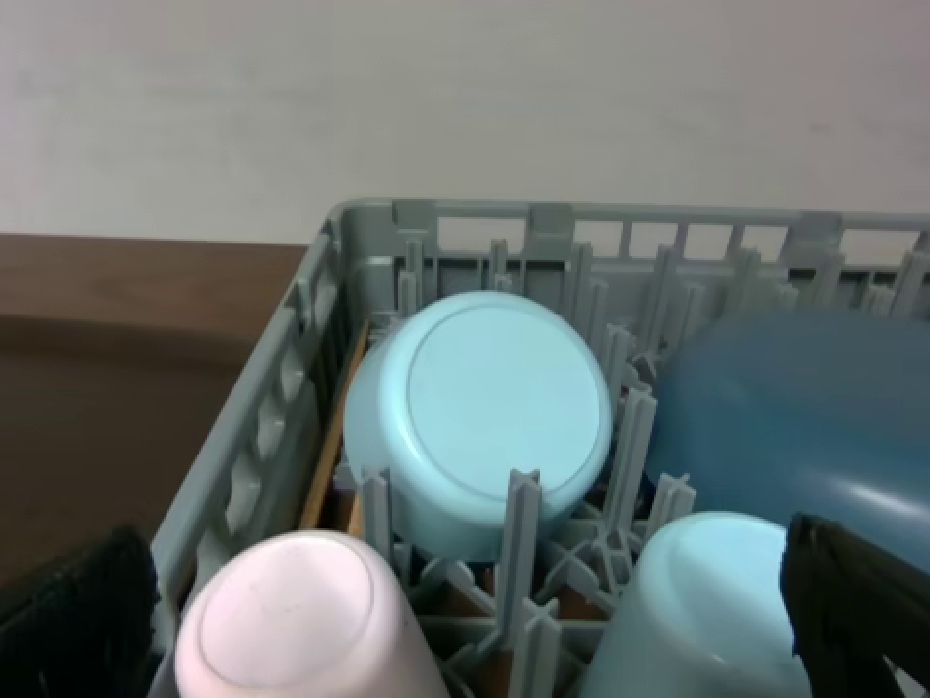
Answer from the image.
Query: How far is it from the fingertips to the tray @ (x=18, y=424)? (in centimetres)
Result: approx. 38.3 cm
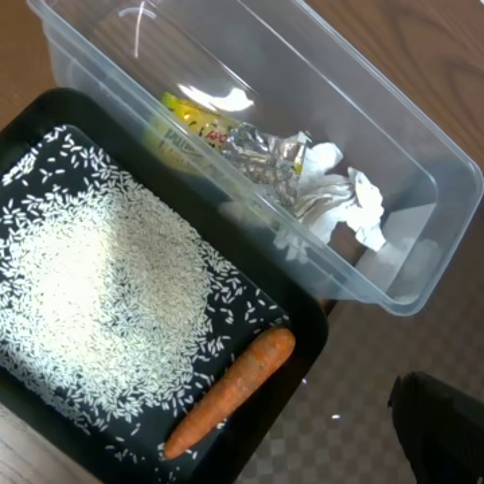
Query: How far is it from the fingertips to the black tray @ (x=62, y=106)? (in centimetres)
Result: approx. 27.6 cm
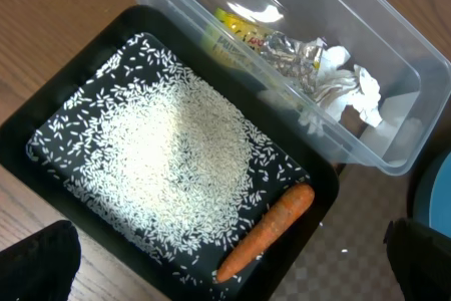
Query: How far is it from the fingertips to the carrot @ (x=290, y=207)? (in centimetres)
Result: approx. 23.9 cm
